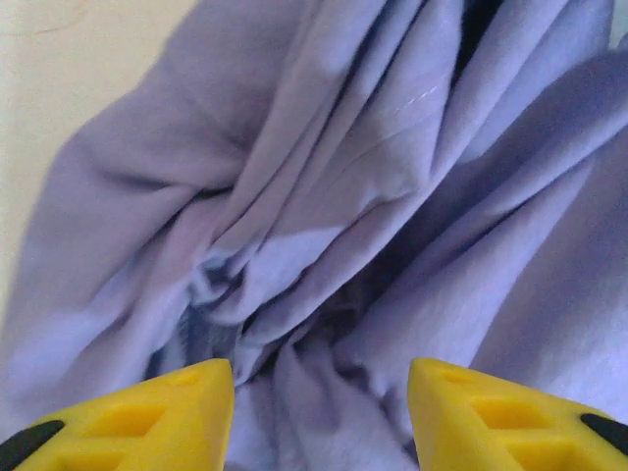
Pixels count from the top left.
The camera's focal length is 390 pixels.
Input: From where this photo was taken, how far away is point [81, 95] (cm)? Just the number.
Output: 33.3
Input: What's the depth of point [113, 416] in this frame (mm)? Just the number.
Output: 69
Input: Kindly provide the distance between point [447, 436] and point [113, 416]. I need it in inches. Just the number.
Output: 2.4
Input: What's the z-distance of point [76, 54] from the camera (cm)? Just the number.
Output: 35.8
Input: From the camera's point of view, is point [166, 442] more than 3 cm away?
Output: yes
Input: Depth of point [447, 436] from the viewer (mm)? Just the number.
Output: 68
